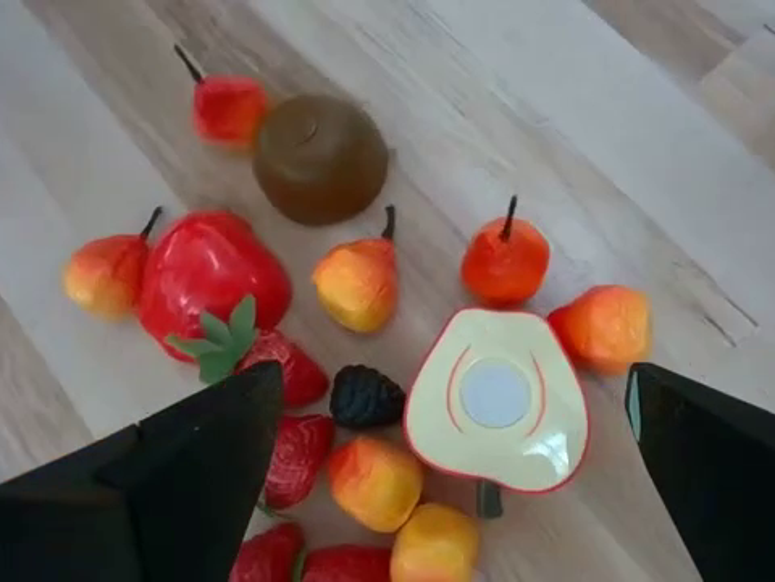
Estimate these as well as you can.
(1) After mirroring the image left-to-right, would the halved apple sit to the right or left of the peach-coloured fruit @ (377, 476)?
Solution: left
(2) Reading the image from right to left, which do you come to first, the peach-coloured fruit @ (377, 476) or the halved apple?
Solution: the halved apple
